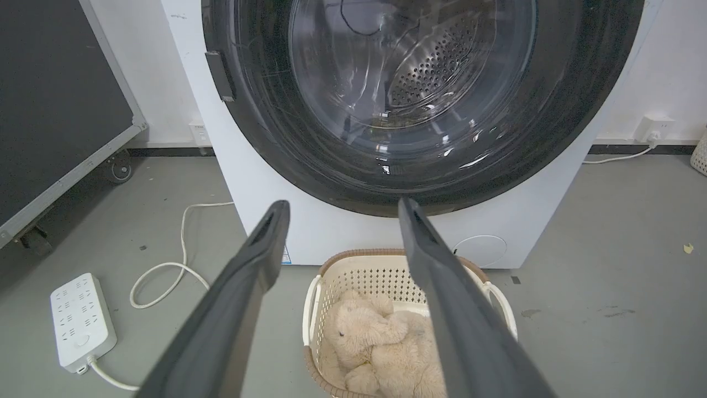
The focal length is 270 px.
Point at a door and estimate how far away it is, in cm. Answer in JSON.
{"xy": [276, 137], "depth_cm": 38.8}
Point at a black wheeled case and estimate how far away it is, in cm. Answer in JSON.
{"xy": [55, 99], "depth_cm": 70.6}
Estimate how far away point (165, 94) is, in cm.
96.6
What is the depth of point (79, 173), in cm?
78.7
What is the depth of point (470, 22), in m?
0.35
